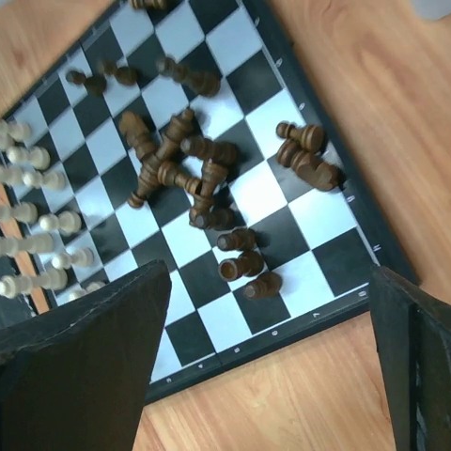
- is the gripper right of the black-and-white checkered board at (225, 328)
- Yes
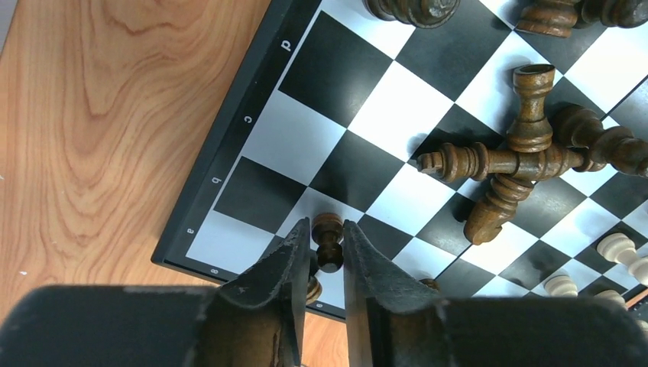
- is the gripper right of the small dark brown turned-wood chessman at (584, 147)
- No
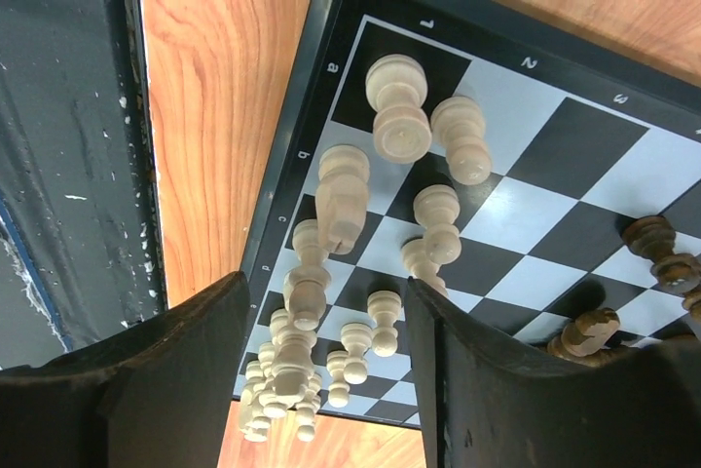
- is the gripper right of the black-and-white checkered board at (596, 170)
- No
